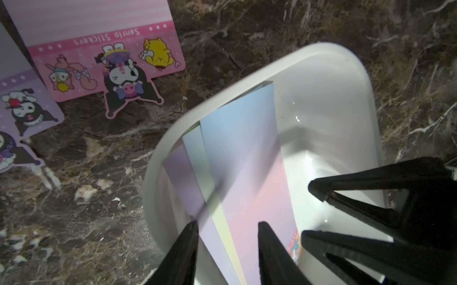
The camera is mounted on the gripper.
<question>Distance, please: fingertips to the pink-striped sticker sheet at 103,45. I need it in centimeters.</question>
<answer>Approximately 14.2 centimeters</answer>
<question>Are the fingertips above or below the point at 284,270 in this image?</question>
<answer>Above</answer>
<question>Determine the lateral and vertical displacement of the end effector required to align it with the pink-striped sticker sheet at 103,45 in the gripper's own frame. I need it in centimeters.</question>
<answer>Left by 8.6 centimeters; up by 9.2 centimeters</answer>
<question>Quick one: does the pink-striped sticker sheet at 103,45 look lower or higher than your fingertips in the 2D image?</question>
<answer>Higher</answer>
